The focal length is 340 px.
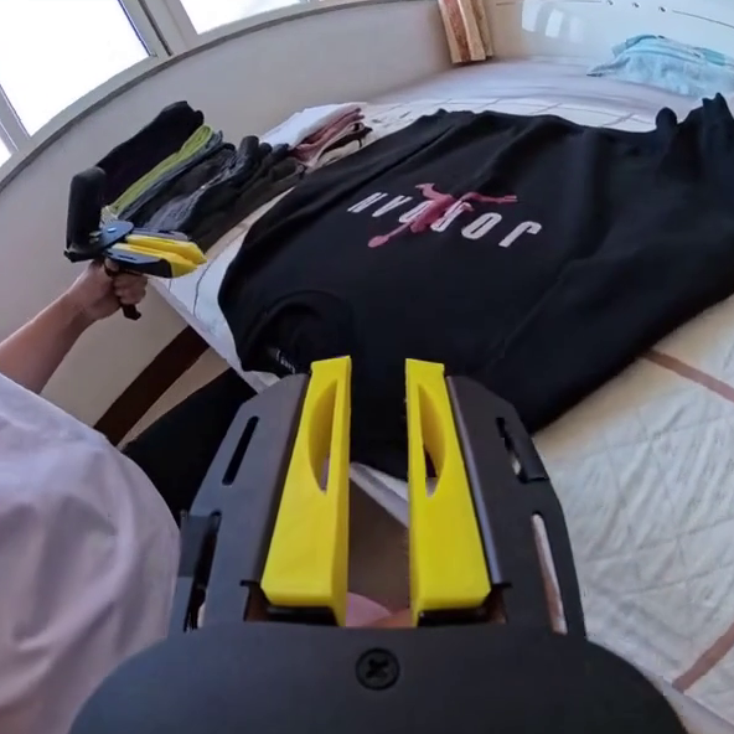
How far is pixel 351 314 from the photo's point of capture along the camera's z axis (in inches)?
13.23

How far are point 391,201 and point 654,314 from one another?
0.38 meters

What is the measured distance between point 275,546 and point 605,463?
0.21 metres

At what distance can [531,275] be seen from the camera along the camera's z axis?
0.935 ft

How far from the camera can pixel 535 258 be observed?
0.981 feet

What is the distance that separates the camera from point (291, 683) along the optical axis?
37mm

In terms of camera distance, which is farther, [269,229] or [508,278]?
[269,229]

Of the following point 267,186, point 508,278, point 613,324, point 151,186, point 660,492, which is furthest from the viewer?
point 151,186

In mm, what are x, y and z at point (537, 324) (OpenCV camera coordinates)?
(131, -35, 248)

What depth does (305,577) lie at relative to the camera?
0.06m

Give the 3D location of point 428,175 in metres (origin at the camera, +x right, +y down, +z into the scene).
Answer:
(0.093, -0.305, 0.504)

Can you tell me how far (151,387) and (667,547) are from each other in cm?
183.1

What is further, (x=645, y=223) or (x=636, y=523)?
(x=645, y=223)

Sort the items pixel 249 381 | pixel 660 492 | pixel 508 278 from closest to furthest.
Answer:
pixel 660 492
pixel 508 278
pixel 249 381

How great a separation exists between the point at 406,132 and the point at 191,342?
1325 millimetres

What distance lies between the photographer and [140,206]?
0.79 meters

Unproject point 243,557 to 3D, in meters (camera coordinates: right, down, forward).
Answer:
(-0.026, 0.038, 0.061)

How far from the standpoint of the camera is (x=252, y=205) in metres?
0.66

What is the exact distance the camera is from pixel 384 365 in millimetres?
291

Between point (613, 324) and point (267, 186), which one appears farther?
point (267, 186)

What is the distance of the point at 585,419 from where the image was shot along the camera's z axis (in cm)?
20.2

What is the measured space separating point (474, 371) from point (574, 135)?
576 millimetres

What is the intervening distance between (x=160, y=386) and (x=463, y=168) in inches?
63.00
